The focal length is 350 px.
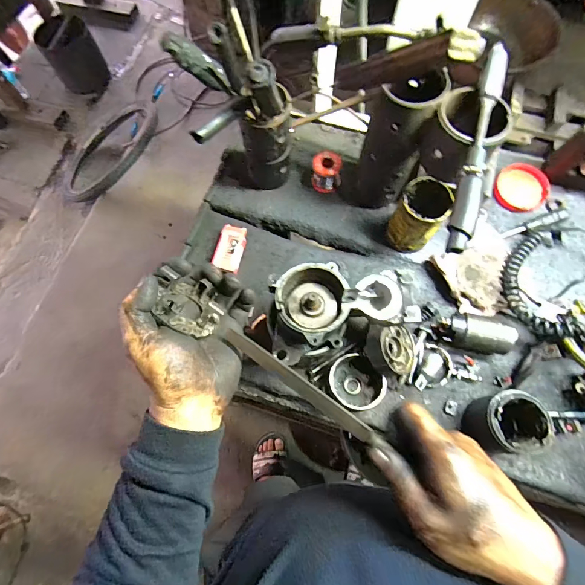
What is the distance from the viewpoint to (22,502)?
3.694ft

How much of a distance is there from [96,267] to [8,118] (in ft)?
3.63

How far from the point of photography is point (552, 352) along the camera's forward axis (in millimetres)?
493

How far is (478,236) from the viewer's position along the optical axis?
1.990 ft

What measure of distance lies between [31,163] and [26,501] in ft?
5.16

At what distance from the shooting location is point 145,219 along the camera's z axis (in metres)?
1.30

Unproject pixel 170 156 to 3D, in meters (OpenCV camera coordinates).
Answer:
(-0.554, -0.617, 1.589)

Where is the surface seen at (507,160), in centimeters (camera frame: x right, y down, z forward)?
(40.3, -24.8, 65.6)

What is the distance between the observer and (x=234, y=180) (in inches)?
25.54

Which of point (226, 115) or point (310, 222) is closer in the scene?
point (226, 115)

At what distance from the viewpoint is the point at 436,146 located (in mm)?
449

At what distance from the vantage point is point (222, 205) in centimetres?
63.9

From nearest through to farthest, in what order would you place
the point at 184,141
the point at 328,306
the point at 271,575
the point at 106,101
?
the point at 271,575, the point at 328,306, the point at 184,141, the point at 106,101

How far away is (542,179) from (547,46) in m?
1.15

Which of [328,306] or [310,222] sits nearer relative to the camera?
[328,306]

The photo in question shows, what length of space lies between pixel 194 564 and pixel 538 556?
0.824 feet

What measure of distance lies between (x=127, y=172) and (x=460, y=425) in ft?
5.09

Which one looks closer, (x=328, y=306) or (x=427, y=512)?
(x=427, y=512)

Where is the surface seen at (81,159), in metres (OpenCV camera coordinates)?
(-1.047, -0.660, 1.738)

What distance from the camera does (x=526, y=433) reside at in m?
0.51

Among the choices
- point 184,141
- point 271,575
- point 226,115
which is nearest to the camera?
point 271,575

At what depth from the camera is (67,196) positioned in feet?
5.45

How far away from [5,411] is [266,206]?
1239 millimetres
